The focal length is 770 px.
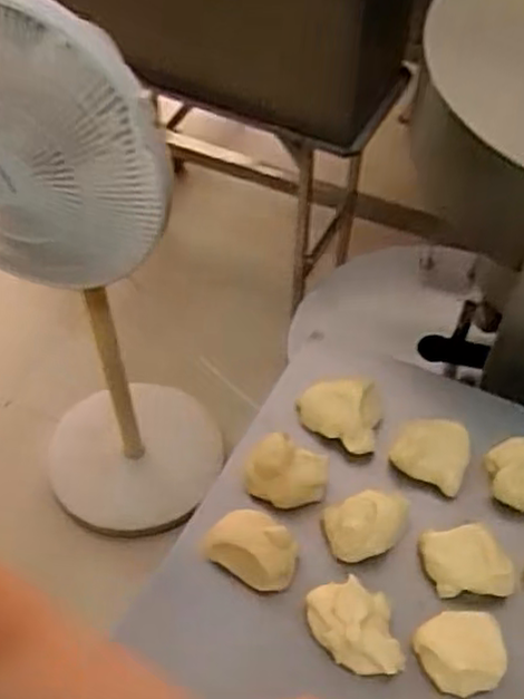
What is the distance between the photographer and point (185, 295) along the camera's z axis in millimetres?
1911

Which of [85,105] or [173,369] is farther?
[173,369]

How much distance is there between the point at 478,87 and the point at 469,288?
305 millimetres

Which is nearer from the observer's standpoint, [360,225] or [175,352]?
[175,352]

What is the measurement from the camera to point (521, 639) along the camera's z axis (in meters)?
0.560

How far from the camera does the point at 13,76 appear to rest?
89.3 cm

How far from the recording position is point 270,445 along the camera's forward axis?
2.009 feet

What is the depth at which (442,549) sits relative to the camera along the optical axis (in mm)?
562

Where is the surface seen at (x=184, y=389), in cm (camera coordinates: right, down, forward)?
(-16.4, 9.7, 166.2)

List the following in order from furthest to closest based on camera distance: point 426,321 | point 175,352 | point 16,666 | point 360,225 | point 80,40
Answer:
point 360,225 → point 175,352 → point 426,321 → point 80,40 → point 16,666

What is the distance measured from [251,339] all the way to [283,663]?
1121mm

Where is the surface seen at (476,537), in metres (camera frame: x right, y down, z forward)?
(0.160, 0.141, 0.556)

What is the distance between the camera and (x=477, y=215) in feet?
5.868

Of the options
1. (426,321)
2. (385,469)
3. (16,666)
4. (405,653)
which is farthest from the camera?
(426,321)

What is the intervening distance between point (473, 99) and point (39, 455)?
1.030 metres

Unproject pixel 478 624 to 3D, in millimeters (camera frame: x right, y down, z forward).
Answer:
(156, 196, 519)

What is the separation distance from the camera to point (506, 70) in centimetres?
124.8

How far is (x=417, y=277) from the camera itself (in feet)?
3.892

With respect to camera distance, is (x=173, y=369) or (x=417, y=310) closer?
(x=417, y=310)

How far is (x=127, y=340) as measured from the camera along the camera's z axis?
1.713m

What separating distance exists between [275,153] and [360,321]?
84.8 centimetres

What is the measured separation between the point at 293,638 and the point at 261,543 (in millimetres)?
80

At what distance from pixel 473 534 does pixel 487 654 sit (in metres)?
0.093
